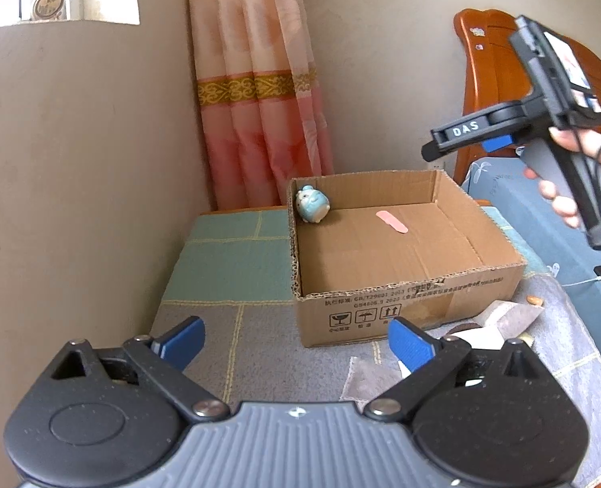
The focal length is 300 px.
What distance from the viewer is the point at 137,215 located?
1.160 ft

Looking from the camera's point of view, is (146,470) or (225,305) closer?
(146,470)

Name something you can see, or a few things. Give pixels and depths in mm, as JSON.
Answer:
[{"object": "small blue plush toy", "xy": [311, 205], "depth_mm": 425}, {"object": "flat pink strip", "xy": [393, 221], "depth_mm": 441}, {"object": "open cardboard box", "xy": [413, 297], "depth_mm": 260}]

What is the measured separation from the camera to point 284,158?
0.741 m

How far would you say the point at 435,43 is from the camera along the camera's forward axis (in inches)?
34.93

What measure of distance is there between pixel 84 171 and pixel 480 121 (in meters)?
0.373

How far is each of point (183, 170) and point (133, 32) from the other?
296mm

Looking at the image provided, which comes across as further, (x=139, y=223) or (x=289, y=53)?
(x=289, y=53)

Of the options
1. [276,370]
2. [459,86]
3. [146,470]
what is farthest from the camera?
[459,86]

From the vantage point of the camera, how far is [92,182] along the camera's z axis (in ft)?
0.838

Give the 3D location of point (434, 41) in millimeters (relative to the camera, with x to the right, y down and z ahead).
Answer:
(527, -795, 882)

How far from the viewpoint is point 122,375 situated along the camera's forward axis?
80 mm

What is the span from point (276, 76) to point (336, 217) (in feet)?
1.326

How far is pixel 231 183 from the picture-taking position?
0.739 m

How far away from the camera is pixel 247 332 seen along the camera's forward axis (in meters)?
0.315

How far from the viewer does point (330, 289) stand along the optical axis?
0.335 meters

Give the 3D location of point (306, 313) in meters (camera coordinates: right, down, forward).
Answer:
(0.005, 0.061, 0.259)

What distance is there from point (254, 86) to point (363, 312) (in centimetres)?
59.0
